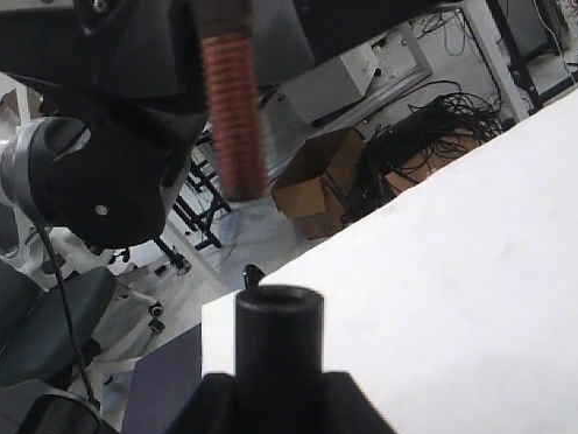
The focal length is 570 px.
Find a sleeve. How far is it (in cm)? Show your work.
Position in the image: (279, 331)
Edge pixels: (235, 379), (321, 379)
Span in pixels = 321 - 235 = 86 px
True span ~ 1.6 cm
Depth = focal length * true span / span in pixels = 570 * 1.6 / 86 = 10.6 cm
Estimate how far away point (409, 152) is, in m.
1.99
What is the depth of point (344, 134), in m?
2.23
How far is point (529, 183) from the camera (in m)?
0.57
